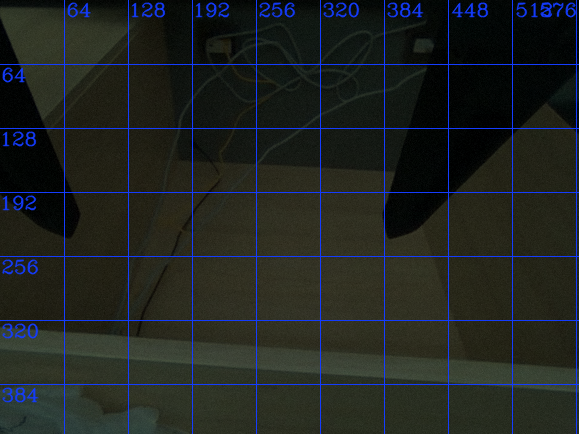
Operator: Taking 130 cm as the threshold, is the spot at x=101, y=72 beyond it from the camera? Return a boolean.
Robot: false
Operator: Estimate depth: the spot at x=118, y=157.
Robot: 86.1 cm
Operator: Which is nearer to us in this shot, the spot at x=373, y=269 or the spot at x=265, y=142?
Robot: the spot at x=373, y=269
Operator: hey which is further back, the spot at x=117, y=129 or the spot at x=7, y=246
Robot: the spot at x=117, y=129
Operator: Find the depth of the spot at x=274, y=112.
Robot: 127.7 cm
